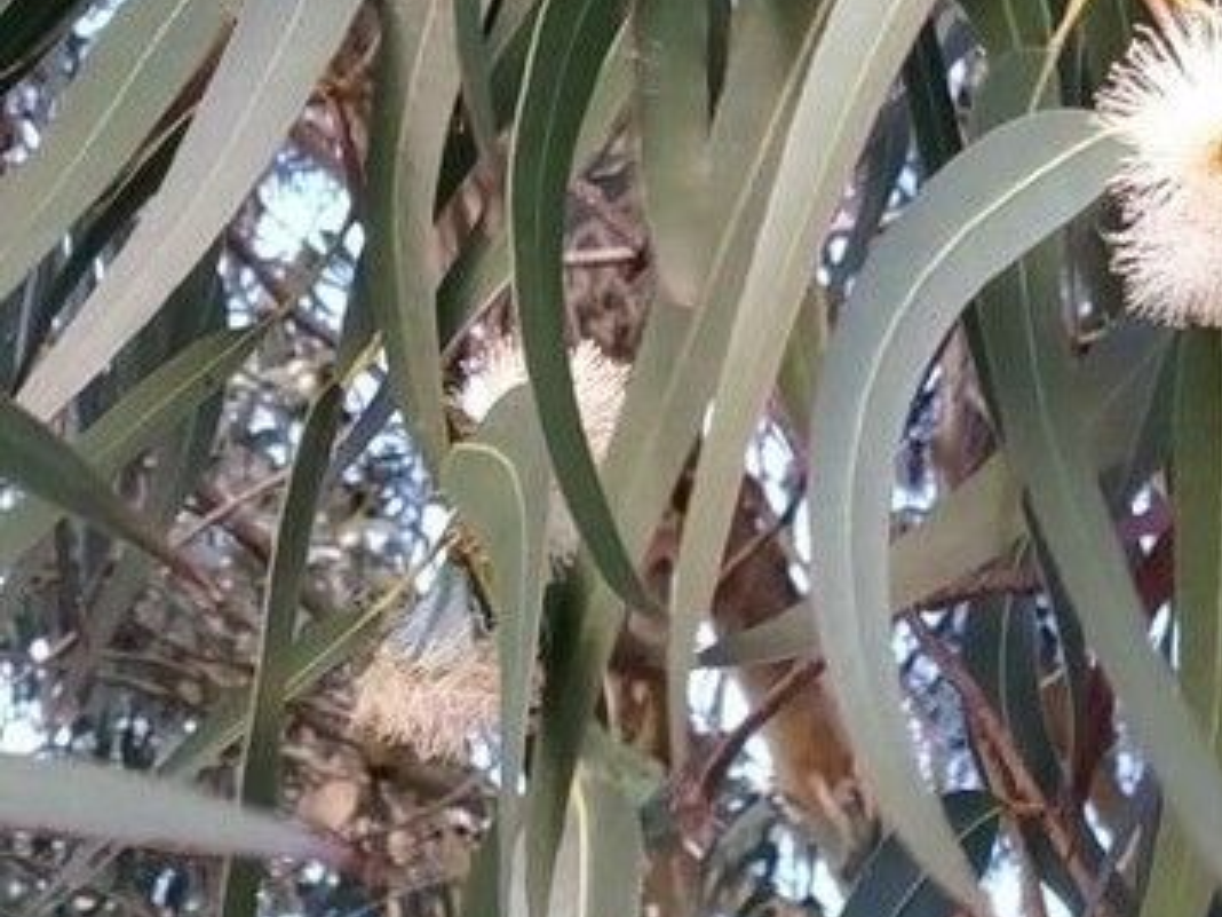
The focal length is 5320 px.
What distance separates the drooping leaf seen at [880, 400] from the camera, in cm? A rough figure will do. approximately 87 centimetres
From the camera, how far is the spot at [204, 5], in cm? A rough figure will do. approximately 107 centimetres
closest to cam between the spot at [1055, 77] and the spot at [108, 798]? the spot at [108, 798]
